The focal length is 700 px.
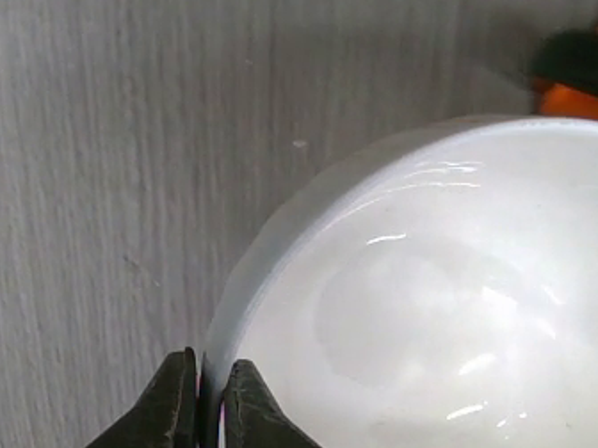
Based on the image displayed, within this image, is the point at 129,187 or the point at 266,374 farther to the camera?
the point at 129,187

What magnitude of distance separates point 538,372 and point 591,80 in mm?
75

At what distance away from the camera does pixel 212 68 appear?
22.5 cm

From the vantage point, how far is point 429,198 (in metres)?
0.160

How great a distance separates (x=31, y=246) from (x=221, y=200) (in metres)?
0.066

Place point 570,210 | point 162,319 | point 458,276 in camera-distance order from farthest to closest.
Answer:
point 162,319 → point 458,276 → point 570,210

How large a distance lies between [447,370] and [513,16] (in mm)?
130

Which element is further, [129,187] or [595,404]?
[129,187]

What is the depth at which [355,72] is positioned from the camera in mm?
238

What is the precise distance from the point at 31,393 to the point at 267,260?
16.2 centimetres

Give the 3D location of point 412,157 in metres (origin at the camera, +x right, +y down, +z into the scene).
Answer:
(0.018, -0.011, 0.117)

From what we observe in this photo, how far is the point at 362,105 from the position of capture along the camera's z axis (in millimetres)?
243

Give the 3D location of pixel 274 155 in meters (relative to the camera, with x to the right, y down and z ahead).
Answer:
(-0.009, -0.023, 0.240)

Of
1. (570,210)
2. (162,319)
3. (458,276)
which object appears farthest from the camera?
(162,319)

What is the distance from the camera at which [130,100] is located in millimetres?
221

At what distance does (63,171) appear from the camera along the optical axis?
8.73 inches

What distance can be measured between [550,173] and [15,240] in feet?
0.541

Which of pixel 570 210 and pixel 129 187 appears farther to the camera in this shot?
pixel 129 187

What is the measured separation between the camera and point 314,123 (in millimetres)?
240

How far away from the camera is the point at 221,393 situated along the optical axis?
121mm

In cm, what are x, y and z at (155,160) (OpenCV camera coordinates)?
(-4.7, -2.1, 22.9)

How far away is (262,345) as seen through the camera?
0.525 feet

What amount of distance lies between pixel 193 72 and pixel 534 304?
0.124m
